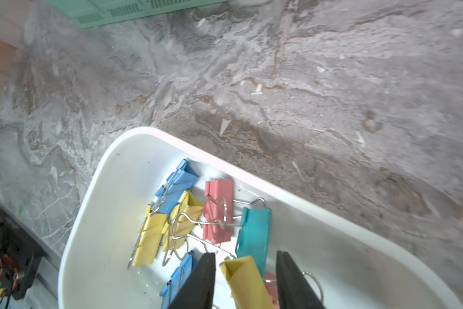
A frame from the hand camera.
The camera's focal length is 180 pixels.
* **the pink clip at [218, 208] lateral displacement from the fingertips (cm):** 2.6 left
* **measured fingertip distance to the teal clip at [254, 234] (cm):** 5.2
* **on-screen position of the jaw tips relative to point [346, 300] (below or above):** above
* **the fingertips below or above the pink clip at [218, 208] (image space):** below
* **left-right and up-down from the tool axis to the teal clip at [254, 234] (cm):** 0.5 right / 2.9 down
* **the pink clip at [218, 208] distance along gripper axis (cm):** 5.9
